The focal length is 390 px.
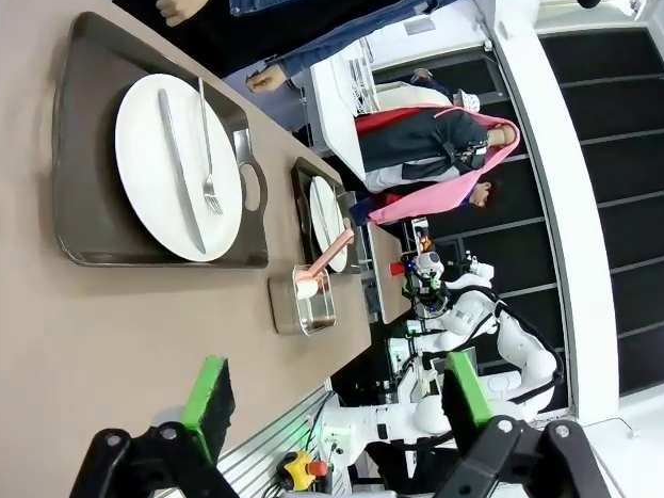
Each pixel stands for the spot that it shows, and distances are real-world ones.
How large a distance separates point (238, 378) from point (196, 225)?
21.9 centimetres

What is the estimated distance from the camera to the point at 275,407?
1.941ft

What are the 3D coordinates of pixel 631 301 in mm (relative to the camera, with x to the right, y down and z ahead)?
(3793, 641, 3843)

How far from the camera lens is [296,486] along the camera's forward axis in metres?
0.774

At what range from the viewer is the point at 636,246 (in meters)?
3.846

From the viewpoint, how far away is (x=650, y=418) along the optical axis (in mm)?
3171

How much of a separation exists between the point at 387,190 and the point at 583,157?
11.233ft

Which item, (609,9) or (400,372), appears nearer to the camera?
(400,372)

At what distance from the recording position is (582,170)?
406.4 cm

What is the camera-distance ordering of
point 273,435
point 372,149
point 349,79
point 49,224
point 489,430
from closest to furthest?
point 489,430 → point 49,224 → point 273,435 → point 349,79 → point 372,149

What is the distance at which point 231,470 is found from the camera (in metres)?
0.647

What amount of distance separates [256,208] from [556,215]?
14.820 ft

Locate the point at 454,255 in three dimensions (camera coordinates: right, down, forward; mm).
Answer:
(1583, 79, 4846)

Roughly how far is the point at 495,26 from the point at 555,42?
100.6 centimetres

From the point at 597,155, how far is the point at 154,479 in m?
5.364

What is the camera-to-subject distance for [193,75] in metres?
0.524

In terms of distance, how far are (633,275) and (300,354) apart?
4978 millimetres

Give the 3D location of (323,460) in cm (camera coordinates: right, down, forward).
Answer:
(-2.5, 61.1, 101.1)

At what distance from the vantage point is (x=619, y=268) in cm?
391.1

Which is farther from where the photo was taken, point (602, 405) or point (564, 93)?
point (564, 93)

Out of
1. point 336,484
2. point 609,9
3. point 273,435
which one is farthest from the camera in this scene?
point 609,9

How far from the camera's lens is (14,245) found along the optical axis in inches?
9.58

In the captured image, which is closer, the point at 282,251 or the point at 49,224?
the point at 49,224
